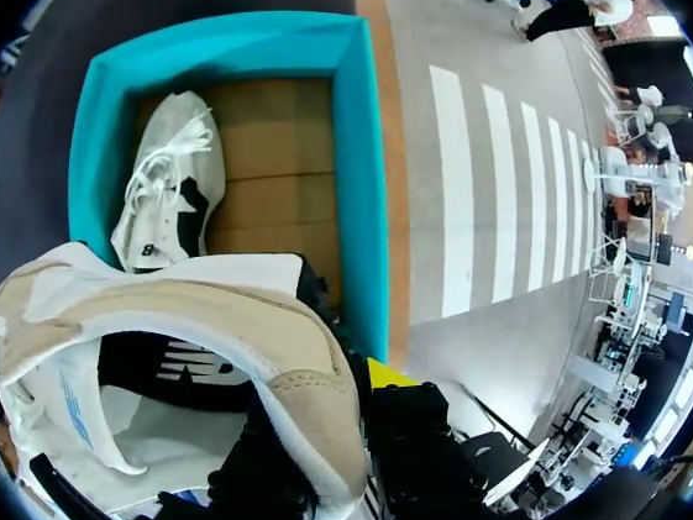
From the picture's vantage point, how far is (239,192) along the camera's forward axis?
0.30 meters

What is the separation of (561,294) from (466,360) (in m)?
1.33

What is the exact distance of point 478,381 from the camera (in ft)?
5.36

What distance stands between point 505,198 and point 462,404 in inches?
60.33

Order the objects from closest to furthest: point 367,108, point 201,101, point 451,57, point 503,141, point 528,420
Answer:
1. point 367,108
2. point 201,101
3. point 451,57
4. point 503,141
5. point 528,420

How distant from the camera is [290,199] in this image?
321 millimetres

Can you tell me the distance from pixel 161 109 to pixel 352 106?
22.0 cm

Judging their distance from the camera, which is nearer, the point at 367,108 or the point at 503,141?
the point at 367,108

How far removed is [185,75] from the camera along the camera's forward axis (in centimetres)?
21.8

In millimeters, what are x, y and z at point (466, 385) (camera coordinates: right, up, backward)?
(876, -920, -1600)

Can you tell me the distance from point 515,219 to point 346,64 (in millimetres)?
1677

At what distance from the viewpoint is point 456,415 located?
1646 millimetres

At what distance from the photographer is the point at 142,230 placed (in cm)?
18.6

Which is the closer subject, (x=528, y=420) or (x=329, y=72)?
(x=329, y=72)

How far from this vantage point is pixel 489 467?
852mm

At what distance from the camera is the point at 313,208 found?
0.33 meters

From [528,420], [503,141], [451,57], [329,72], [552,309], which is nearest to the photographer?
[329,72]

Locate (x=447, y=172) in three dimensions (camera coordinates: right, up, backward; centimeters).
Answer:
(54.0, 47.1, -126.4)

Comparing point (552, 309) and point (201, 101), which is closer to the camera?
point (201, 101)

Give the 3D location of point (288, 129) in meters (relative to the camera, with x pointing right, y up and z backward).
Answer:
(-0.076, 0.170, -0.303)

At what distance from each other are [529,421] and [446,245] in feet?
9.61

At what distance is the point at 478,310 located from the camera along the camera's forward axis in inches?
58.72

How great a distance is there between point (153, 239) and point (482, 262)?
159.6 cm
